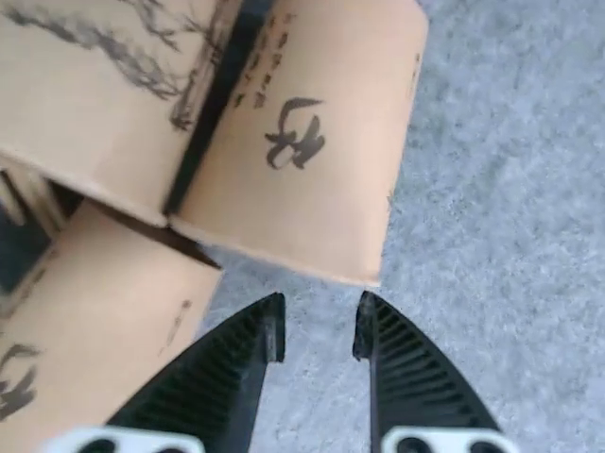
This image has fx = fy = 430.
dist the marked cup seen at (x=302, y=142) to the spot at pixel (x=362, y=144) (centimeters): 2
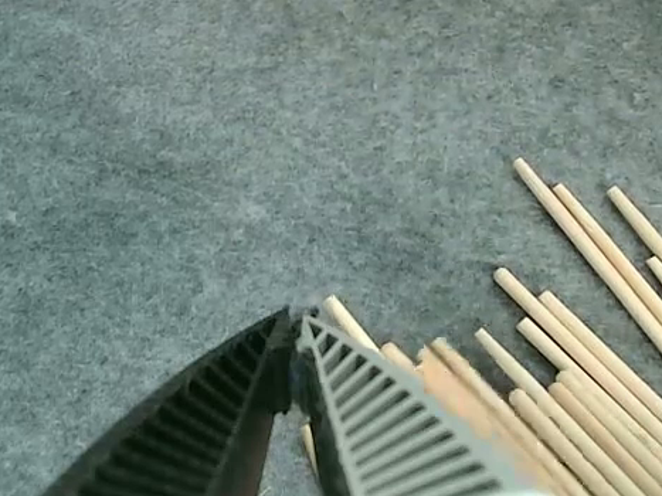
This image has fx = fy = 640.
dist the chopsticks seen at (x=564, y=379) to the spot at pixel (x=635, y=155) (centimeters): 9
